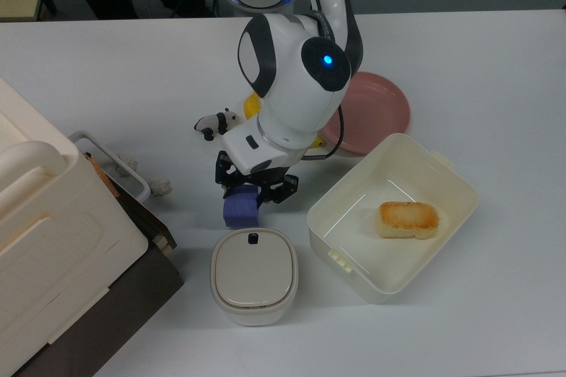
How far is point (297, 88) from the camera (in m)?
0.563
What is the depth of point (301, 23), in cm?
62.8
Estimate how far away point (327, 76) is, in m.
0.556
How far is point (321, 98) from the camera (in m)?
0.565
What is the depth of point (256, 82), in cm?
61.8
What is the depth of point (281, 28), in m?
0.600
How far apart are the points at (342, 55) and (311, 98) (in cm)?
6.8
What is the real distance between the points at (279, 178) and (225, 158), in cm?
9.3
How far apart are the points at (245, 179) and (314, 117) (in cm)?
21.2
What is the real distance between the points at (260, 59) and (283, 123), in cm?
8.5
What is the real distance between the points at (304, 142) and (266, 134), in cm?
5.2
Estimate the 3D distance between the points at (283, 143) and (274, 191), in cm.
19.2
